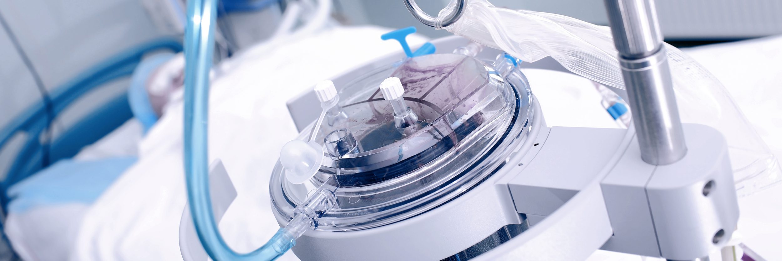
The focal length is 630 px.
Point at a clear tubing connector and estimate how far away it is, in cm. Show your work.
Location: (310, 212)
Edges: (289, 234), (331, 190)
Size in pixels = sqrt((331 - 289)**2 + (234 - 190)**2) = 61 px
Real size ~ 2.7 cm
Depth = focal length * real size / size in pixels = 630 * 2.7 / 61 = 27.9 cm
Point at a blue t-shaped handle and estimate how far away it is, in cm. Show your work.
Location: (403, 41)
Edges: (383, 33), (433, 52)
Size in pixels = sqrt((433 - 383)**2 + (52 - 33)**2) = 53 px
Real size ~ 3.1 cm
Depth = focal length * real size / size in pixels = 630 * 3.1 / 53 = 36.8 cm
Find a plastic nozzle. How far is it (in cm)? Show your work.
Location: (397, 102)
Edges: (387, 77), (408, 126)
Size in pixels = sqrt((408 - 387)**2 + (126 - 77)**2) = 53 px
Real size ~ 2.4 cm
Depth = focal length * real size / size in pixels = 630 * 2.4 / 53 = 28.5 cm
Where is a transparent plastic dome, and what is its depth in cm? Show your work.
Location: (418, 148)
Edges: (277, 211), (524, 82)
Size in pixels = sqrt((524 - 277)**2 + (211 - 82)**2) = 279 px
Real size ~ 12.7 cm
Depth = focal length * real size / size in pixels = 630 * 12.7 / 279 = 28.7 cm
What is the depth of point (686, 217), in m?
0.217
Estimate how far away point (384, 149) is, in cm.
27.9
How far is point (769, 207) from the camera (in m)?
0.349
